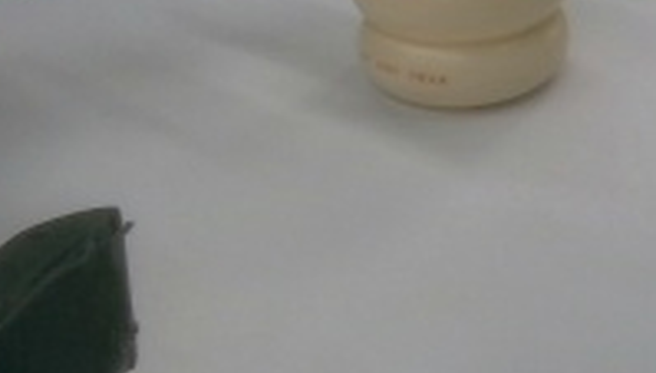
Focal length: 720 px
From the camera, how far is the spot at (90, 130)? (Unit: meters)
The spot at (90, 130) sits about 0.356 m away.

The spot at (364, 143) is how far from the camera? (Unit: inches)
12.4 in, roughly.

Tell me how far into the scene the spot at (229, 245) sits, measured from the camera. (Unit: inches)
Close to 10.6 in.

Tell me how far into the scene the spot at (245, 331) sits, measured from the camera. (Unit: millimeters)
Depth: 234 mm.

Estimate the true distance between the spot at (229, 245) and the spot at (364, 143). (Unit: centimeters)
Around 8.1 cm.

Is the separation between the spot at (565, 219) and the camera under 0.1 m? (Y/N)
N.

